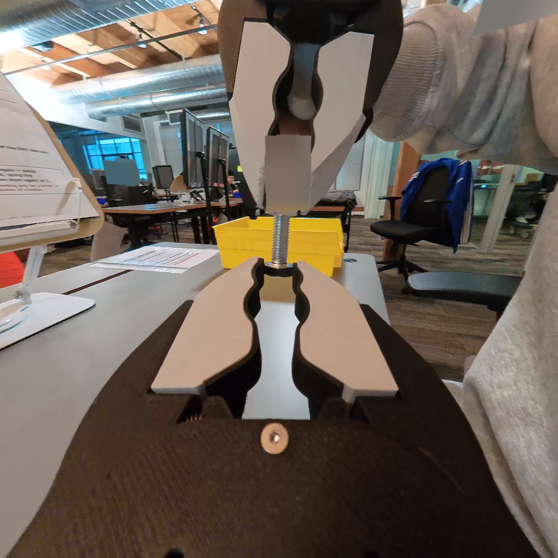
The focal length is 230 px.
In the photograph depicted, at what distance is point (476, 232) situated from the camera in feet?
13.87

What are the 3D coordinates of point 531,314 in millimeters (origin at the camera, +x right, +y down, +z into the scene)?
(184, 26, 170)

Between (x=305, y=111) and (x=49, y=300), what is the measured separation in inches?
20.52

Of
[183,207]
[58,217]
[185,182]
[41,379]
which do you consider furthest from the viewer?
[183,207]

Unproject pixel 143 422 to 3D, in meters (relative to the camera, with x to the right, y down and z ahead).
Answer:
(-0.033, 0.035, 0.056)

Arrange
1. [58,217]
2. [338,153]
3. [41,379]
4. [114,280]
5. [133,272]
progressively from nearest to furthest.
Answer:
[338,153] → [41,379] → [58,217] → [114,280] → [133,272]

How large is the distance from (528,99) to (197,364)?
335mm

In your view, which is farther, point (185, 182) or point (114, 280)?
point (185, 182)

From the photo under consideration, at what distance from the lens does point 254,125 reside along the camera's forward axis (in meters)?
0.12

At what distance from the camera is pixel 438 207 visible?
203.6cm

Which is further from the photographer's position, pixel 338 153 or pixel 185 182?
pixel 185 182

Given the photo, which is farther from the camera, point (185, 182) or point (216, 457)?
point (185, 182)

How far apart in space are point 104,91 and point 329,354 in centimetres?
722.3

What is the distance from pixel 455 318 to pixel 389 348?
82.05 inches

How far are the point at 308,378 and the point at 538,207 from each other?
19.139ft

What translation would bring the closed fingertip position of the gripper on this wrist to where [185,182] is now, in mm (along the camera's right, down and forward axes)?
(-435, -445, 953)

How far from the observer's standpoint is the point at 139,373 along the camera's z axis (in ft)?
0.22

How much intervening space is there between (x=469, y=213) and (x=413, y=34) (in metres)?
2.35

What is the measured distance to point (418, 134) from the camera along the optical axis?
243mm

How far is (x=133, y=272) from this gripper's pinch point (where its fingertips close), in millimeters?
553

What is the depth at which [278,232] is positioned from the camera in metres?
0.13

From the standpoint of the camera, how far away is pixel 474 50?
19.0 cm

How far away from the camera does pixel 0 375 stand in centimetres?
25.6

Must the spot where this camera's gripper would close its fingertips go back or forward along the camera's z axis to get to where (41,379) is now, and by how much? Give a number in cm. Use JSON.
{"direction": "forward", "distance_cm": 10.7}

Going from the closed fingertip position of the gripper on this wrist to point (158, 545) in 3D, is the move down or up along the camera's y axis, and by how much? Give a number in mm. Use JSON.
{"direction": "down", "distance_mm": 52}

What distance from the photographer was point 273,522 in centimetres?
3.9

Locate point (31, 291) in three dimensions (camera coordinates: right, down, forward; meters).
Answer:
(-0.423, 0.021, 0.400)
